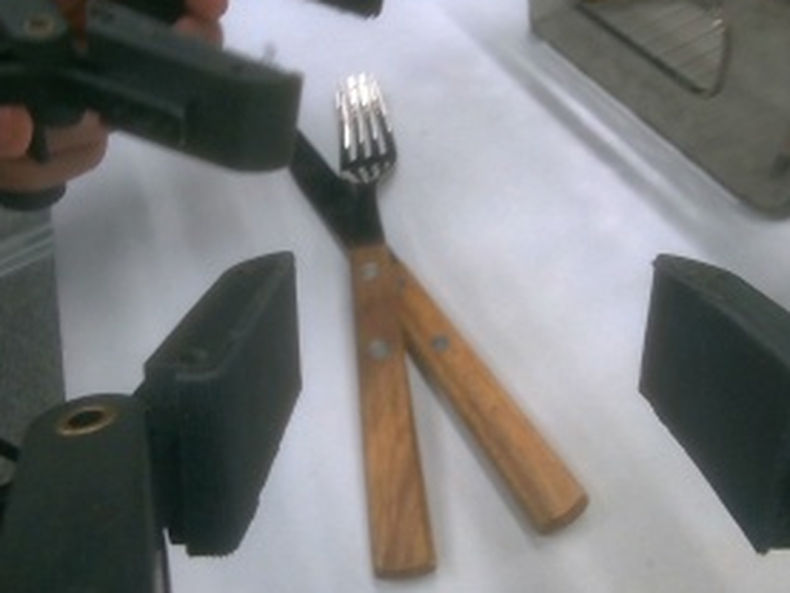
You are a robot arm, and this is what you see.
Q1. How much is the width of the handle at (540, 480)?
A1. To fit around the handle at (540, 480), the fingers should spread 1.4 centimeters.

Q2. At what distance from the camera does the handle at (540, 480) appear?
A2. In camera coordinates, the handle at (540, 480) has a depth of 16.1 centimeters.

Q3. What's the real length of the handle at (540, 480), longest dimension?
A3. A ruler laid along the handle at (540, 480) would read about 8.5 centimeters.

